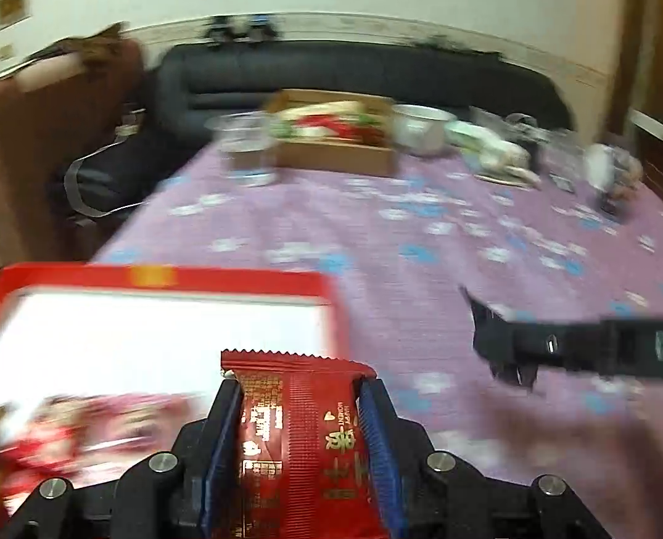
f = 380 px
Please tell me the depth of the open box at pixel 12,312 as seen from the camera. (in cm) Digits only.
21.7

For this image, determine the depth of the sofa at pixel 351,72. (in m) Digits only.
1.332

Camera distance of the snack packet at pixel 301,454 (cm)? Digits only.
9.9

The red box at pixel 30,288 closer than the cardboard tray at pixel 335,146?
yes

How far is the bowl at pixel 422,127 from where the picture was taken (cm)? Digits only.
50.2

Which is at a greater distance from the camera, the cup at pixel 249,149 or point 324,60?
point 324,60

